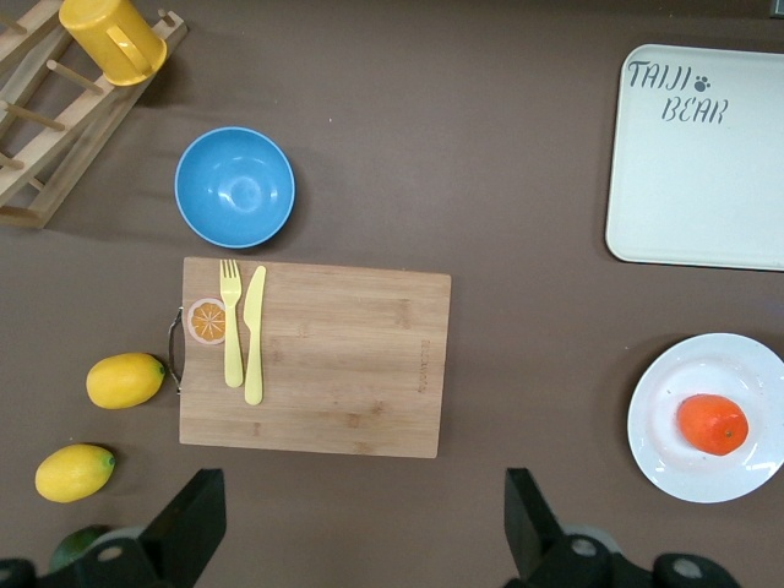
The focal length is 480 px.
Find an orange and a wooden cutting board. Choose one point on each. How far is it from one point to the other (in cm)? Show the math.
Orange: at (712, 422), depth ≈ 56.7 cm
Wooden cutting board: at (352, 336), depth ≈ 59.0 cm
Difference in the image plane ≈ 44.7 cm
Depth difference = 59.0 − 56.7 = 2.3 cm
Distance = √(difference in the image plane² + depth difference²) = √(44.7² + 2.3²) = 44.8 cm
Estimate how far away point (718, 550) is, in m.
0.65
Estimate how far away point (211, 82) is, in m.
0.57
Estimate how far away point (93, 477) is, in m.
0.56
